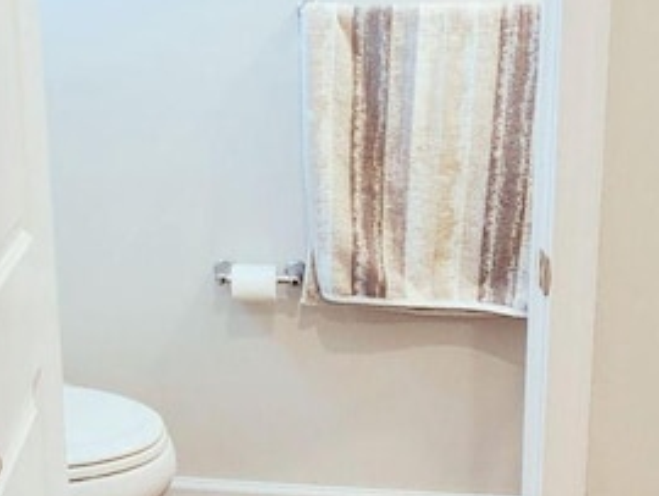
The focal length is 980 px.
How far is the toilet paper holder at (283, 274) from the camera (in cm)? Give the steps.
Edge pixels: (212, 274), (305, 275)
Real size ≈ 20.7 cm
Apparent size = √((305 − 212)² + (275 − 274)²) = 93 px
Distance = focal length × real size / apparent size = 980 × 20.7 / 93 = 218.1 cm
